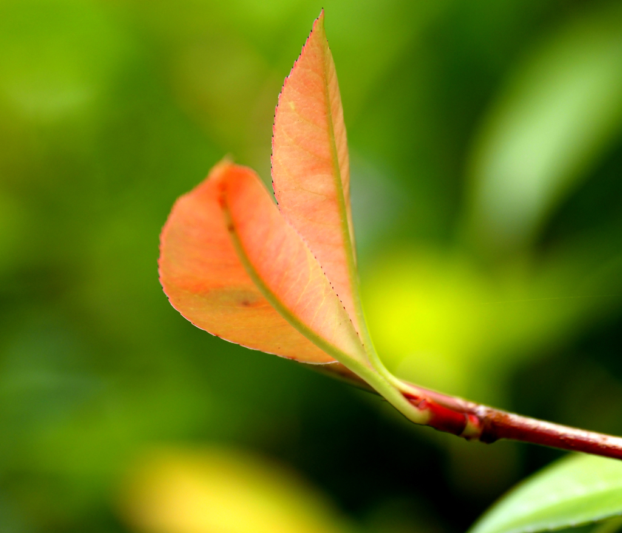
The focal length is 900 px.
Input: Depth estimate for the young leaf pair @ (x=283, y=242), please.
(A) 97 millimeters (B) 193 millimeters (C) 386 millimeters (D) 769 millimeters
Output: A
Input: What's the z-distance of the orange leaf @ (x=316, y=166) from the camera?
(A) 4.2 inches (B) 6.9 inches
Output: A
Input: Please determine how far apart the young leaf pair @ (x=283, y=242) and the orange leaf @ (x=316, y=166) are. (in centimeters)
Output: 1.4 centimeters.
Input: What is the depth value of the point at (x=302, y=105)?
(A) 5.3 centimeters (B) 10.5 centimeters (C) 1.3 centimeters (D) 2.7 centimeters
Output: B
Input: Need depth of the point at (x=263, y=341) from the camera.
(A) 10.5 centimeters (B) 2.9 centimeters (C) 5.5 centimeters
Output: A
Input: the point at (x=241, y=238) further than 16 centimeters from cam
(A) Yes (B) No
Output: B
